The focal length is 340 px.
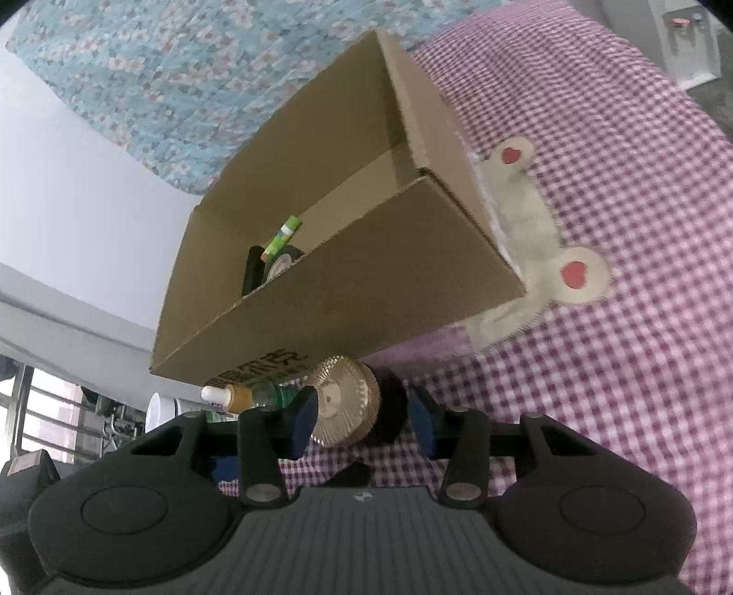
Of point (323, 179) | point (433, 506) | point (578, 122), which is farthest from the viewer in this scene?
point (323, 179)

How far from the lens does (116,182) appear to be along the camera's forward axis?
2.623 feet

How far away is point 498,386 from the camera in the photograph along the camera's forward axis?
16.5 cm

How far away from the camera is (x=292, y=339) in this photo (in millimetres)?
204

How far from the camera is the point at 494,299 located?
17.2cm

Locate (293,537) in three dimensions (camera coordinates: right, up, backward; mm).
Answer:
(-11, -35, -44)

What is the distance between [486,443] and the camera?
2.88 inches

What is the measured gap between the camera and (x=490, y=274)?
15.0cm

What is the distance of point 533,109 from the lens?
0.204 metres

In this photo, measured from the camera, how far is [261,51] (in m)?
0.657

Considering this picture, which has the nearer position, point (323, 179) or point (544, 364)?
point (544, 364)

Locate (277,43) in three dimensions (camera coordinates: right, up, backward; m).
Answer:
(-0.217, 0.672, -0.642)

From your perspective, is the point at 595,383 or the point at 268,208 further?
the point at 268,208

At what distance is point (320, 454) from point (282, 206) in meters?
0.272

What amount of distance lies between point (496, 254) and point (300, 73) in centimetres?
87.4

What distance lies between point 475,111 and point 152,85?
943 mm

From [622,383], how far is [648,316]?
34 mm

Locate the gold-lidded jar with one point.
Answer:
[344, 403]
